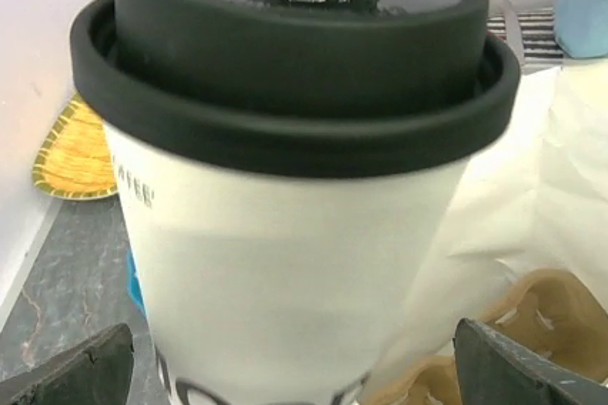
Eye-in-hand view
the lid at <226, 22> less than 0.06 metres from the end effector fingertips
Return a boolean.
false
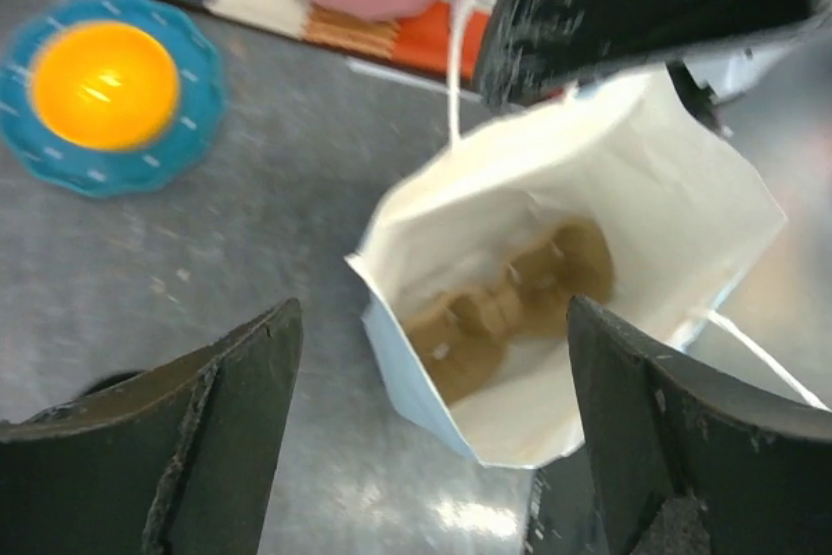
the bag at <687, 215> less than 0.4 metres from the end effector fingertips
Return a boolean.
true
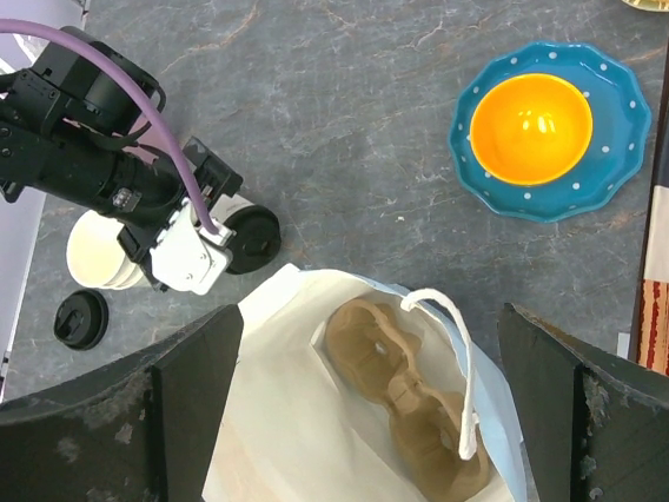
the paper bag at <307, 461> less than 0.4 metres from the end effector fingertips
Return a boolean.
true
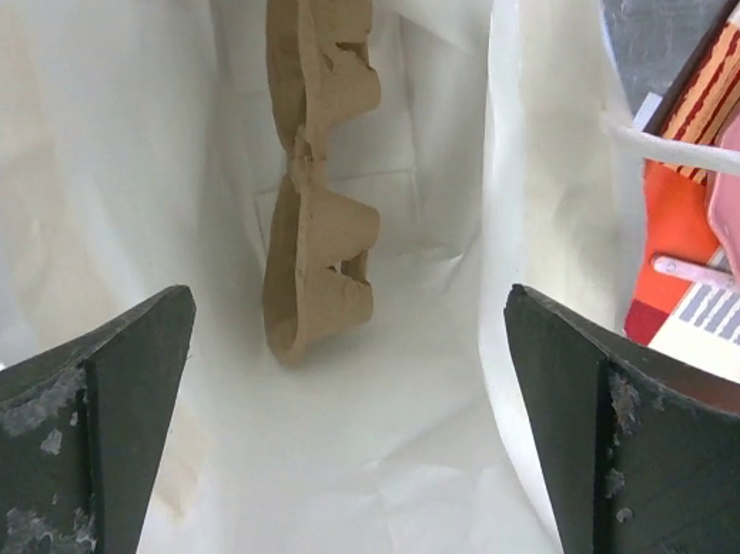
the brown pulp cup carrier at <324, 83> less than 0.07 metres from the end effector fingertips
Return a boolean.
false
